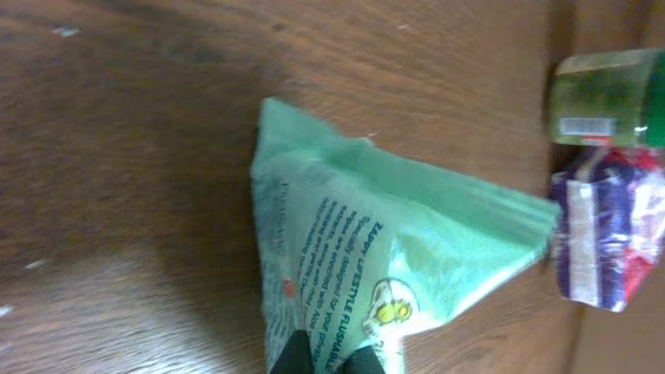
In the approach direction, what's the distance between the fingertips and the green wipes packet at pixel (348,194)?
1.3 cm
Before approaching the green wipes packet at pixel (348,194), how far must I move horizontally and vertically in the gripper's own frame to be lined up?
0.6 cm right and 3.7 cm up
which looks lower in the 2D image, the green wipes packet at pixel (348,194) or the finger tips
the finger tips
